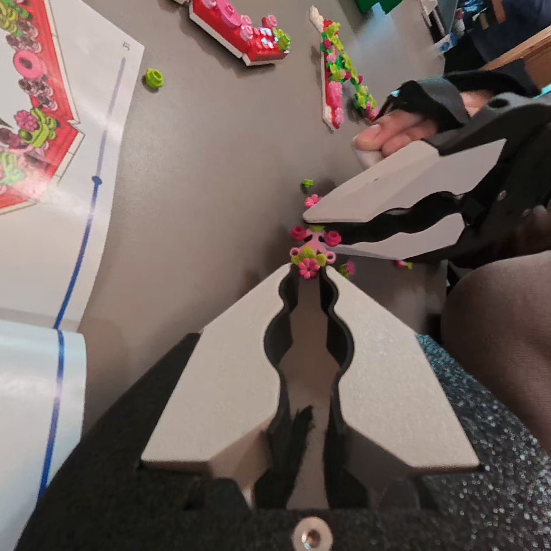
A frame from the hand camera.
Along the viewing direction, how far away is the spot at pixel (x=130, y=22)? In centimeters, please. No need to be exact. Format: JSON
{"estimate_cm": 17}
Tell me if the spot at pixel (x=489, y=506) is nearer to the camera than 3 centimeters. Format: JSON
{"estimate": false}
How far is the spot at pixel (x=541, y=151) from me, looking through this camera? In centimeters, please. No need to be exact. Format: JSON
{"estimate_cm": 17}
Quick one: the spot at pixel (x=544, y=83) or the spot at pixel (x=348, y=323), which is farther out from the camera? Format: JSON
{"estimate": "spot at pixel (x=544, y=83)"}
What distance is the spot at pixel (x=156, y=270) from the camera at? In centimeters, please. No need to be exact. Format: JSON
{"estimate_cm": 14}
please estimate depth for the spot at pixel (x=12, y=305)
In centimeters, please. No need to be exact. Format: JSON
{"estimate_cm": 10}
